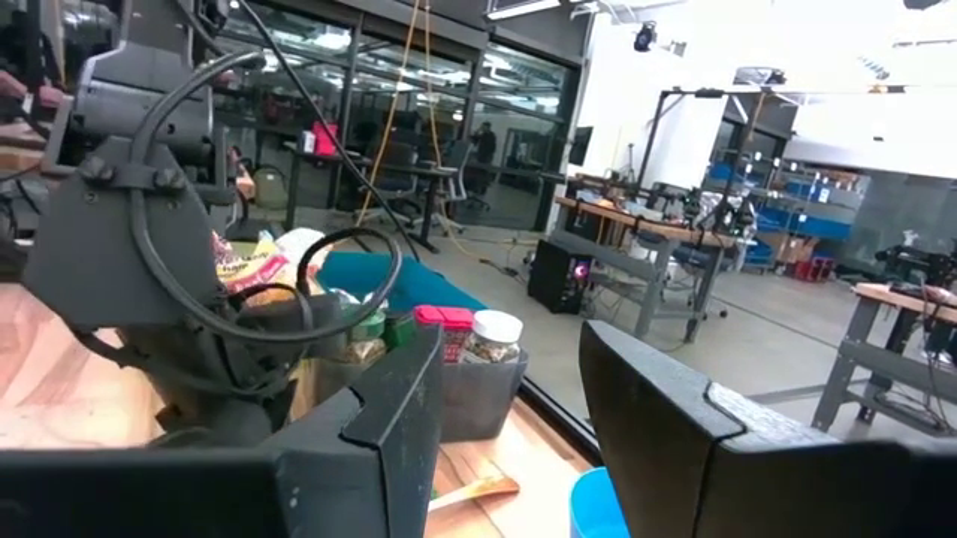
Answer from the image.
> The blue bowl located at <595, 510> is on the left or the right of the end effector?
right
> In the wrist cam, what up/down offset separates the end effector's pointing axis from the blue bowl located at <595, 510> (centimeters)?
23.0 centimeters down
> How far does the hand have to reach forward to get level with the blue bowl located at <595, 510> (centimeters)?
16.5 centimeters
